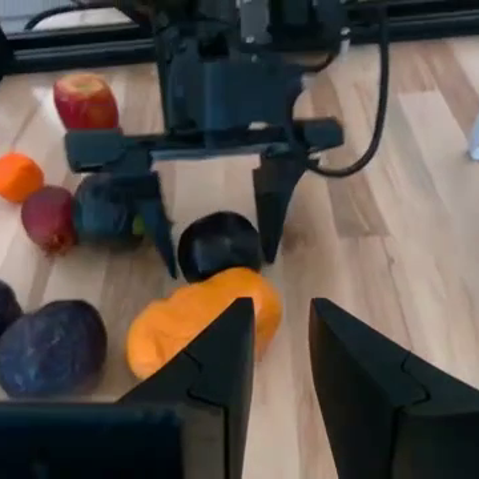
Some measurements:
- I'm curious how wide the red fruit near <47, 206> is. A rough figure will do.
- 4 centimeters
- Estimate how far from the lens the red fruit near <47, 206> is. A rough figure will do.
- 32 centimeters
